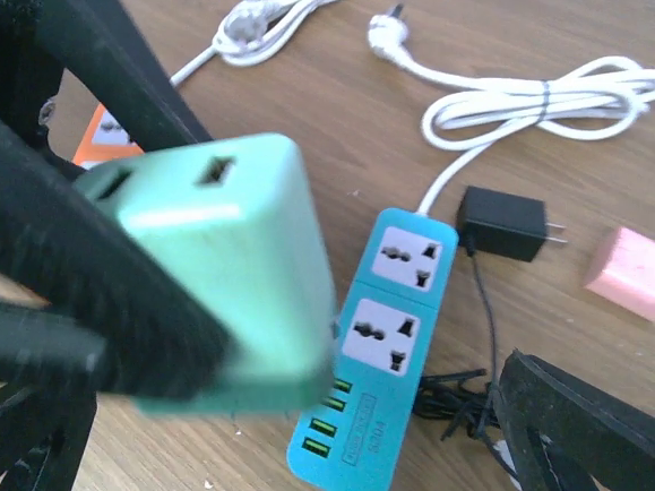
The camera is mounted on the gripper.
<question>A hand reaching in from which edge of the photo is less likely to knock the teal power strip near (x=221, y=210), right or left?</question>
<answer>right</answer>
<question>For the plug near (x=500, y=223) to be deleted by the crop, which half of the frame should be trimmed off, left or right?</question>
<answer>right</answer>
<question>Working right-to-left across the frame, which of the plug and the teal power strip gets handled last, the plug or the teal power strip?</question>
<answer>the teal power strip</answer>
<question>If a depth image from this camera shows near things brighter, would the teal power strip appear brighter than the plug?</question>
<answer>yes</answer>
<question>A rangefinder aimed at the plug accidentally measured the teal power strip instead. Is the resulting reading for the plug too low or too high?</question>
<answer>too low</answer>
